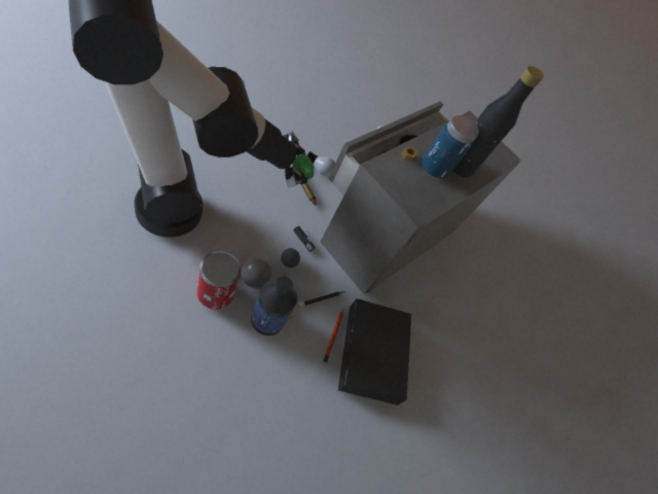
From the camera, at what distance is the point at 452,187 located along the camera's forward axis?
0.88 meters

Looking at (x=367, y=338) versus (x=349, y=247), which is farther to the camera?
(x=349, y=247)

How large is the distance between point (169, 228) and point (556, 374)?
3.065 feet

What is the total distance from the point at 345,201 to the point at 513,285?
54.1cm

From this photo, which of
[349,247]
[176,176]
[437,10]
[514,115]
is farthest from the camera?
[437,10]

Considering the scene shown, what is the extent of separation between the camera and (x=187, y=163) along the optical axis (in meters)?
0.92

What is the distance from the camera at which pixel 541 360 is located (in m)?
1.08

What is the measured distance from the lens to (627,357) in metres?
1.16

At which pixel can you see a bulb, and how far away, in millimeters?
[322, 164], 1139 millimeters

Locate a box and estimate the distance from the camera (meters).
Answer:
(376,353), 0.911 meters

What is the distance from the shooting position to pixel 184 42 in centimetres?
128.2

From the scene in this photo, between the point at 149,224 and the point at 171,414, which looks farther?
the point at 149,224

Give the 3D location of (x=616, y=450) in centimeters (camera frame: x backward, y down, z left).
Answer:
(-101.1, 45.0, -63.7)

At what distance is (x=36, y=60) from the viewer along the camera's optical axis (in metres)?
1.10

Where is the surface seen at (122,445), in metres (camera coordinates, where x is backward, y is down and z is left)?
(-0.746, 0.324, 0.337)

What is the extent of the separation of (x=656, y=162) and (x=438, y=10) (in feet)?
3.29

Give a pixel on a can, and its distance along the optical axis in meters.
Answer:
(218, 280), 0.823 meters

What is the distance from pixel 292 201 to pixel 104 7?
2.027 feet

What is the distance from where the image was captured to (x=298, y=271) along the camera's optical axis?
3.313 feet

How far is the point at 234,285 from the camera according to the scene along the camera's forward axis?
2.797ft

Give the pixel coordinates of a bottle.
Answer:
[273,306]
